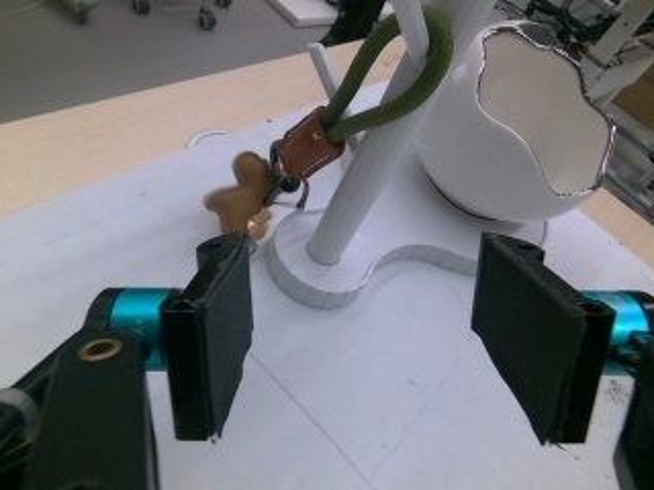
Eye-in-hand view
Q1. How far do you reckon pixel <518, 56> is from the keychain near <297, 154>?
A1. 20.7 cm.

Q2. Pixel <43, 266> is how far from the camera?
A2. 19.7 cm.

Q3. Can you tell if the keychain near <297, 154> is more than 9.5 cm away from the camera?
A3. Yes.

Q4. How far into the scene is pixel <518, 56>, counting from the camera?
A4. 30.9 cm.

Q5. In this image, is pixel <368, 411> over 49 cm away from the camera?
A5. No.

